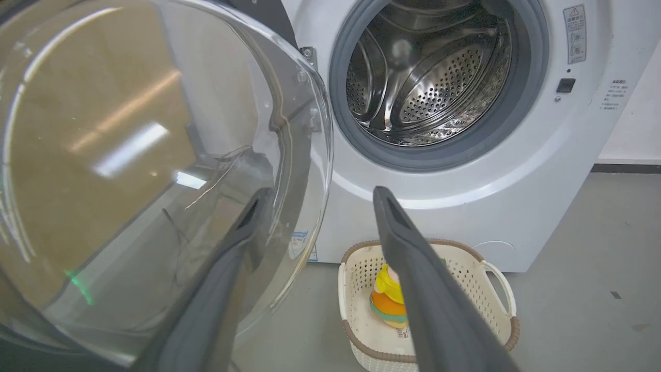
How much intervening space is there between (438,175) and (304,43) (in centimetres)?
34.6

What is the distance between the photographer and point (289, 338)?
560 mm

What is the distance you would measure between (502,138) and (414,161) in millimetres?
156

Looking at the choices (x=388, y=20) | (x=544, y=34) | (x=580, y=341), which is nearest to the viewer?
(x=544, y=34)

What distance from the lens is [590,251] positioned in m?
0.675

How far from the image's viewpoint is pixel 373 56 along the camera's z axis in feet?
2.393

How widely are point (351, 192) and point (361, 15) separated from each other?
0.317 m

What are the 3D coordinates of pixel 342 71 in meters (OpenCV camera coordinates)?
(0.022, -0.177, 0.409)

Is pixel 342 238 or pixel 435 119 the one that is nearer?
pixel 342 238

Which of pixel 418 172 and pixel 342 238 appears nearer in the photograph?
pixel 418 172

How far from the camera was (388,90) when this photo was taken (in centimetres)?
78.2

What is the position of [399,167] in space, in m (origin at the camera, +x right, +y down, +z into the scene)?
(0.141, -0.025, 0.505)

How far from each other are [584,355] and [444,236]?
0.360 meters

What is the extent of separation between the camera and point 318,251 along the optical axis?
0.653m

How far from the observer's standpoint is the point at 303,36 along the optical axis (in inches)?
15.32

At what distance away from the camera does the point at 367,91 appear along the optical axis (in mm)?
791

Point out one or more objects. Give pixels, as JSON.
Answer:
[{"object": "glass bowl", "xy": [129, 155]}]

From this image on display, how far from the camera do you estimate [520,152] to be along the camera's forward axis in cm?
45.3
